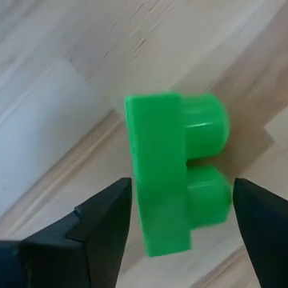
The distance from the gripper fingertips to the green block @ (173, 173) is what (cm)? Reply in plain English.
Right now, the green block @ (173, 173) is 1.5cm from the gripper tips.

